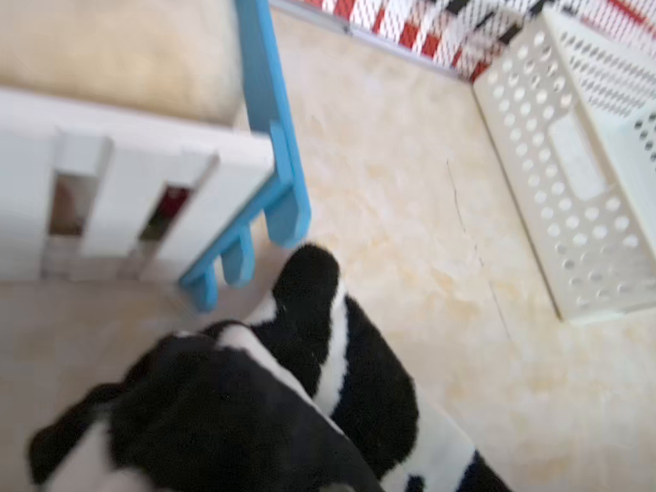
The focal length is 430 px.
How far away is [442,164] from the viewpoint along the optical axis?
39.4 cm

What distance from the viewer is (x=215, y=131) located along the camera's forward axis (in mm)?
127

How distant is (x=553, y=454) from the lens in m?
0.336

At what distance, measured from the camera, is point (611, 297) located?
376 millimetres

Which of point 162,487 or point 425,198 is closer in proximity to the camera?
point 162,487

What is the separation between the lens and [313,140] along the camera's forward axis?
0.310 meters

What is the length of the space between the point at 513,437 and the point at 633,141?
1.607 feet

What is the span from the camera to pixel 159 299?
0.197m

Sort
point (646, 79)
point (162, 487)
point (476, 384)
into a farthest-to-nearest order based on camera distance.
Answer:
point (646, 79) → point (476, 384) → point (162, 487)

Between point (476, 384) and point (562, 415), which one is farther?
point (562, 415)

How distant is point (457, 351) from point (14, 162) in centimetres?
28.5

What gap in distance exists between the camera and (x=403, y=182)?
1.159ft

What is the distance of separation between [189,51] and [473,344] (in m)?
0.267

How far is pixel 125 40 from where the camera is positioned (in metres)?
0.133

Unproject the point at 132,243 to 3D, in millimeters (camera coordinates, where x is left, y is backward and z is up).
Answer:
(77, -158, 1)

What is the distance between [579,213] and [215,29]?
33.8cm

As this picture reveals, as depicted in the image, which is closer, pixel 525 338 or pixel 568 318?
pixel 525 338

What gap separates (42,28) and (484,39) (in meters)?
0.472

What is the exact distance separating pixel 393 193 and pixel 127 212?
0.232 metres

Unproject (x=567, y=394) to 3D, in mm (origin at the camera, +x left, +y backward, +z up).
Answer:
(-181, -374, -109)

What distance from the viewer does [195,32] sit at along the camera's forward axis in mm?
151

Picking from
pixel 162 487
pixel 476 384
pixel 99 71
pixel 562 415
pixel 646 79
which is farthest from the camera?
pixel 646 79

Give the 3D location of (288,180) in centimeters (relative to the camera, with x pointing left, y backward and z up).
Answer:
(1.4, -14.2, 2.0)
